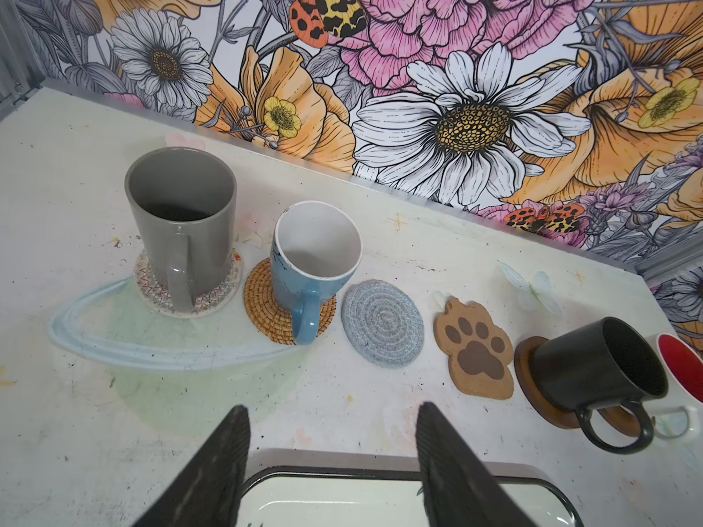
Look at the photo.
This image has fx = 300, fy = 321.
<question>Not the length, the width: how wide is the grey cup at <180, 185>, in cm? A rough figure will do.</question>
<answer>8</answer>
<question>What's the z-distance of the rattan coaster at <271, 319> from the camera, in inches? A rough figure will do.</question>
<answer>13</answer>
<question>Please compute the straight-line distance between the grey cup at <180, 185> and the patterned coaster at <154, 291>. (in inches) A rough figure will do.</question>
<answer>4</answer>
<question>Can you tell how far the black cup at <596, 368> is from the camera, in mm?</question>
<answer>320</answer>
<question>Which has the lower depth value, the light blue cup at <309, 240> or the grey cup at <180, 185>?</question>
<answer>grey cup</answer>
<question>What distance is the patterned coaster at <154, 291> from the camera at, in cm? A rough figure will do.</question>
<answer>30</answer>
